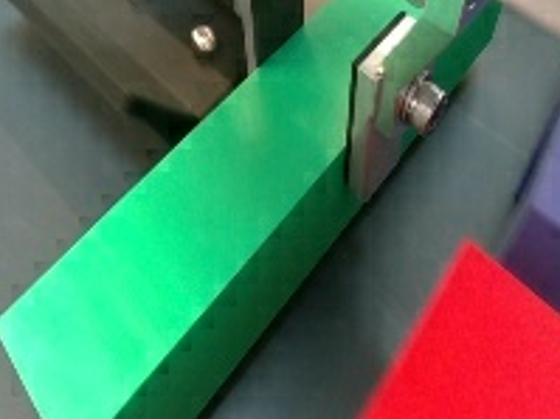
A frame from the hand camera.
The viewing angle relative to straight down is 35 degrees.
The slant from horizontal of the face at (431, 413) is 2 degrees.
